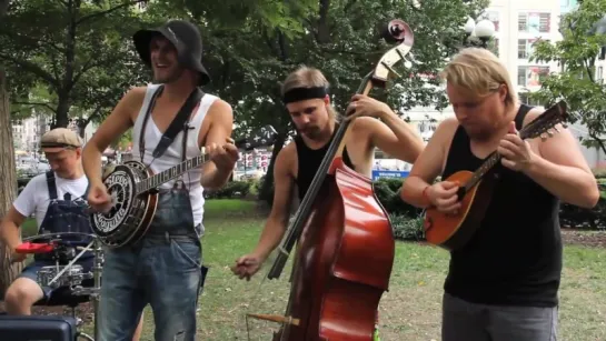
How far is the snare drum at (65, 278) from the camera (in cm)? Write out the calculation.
Edge pixels: (38, 275), (89, 272)
Physical size ≈ 29.9 cm
Size in pixels = √((89 - 38)² + (275 - 272)²) = 51 px
Focal length ≈ 690 px
Distance = focal length · physical size / size in pixels = 690 · 29.9 / 51 = 404.5 cm
